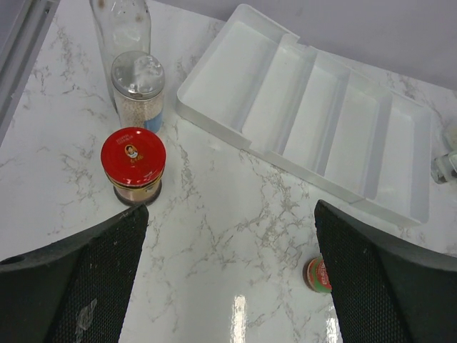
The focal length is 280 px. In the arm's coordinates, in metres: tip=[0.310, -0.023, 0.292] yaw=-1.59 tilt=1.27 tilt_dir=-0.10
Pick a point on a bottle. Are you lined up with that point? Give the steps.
Bottle: pixel (123, 21)
Spot straight below the gripper: (179, 256)
Error right in the picture ≈ -0.090 m
Error up in the picture ≈ 0.208 m
Picture right, in the arm's axes = (cos(yaw), sin(yaw)) = (cos(-1.59), sin(-1.59)) = (-0.019, -1.000)
Picture up, in the arm's axes = (-sin(yaw), cos(yaw)) = (1.000, -0.019)
Move = error right × picture right + error up × picture up = -0.090 × (-0.019, -1.000) + 0.208 × (1.000, -0.019) = (0.210, 0.086) m
Goal = tip + move = (0.310, -0.023) + (0.210, 0.086) = (0.520, 0.063) m
Length of the move = √(0.210² + 0.086²) = 0.227 m
Lined up (within 0.02 m)? 0.227 ≥ 0.02, so no
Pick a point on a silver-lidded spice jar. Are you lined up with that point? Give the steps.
Silver-lidded spice jar: pixel (137, 71)
Spot straight below the gripper: (179, 256)
Error right in the picture ≈ -0.073 m
Error up in the picture ≈ 0.178 m
Picture right, in the arm's axes = (cos(yaw), sin(yaw)) = (cos(-1.59), sin(-1.59)) = (-0.019, -1.000)
Picture up, in the arm's axes = (-sin(yaw), cos(yaw)) = (1.000, -0.019)
Move = error right × picture right + error up × picture up = -0.073 × (-0.019, -1.000) + 0.178 × (1.000, -0.019) = (0.179, 0.070) m
Goal = tip + move = (0.310, -0.023) + (0.179, 0.070) = (0.489, 0.047) m
Length of the move = √(0.179² + 0.070²) = 0.192 m
Lined up (within 0.02 m)? 0.192 ≥ 0.02, so no
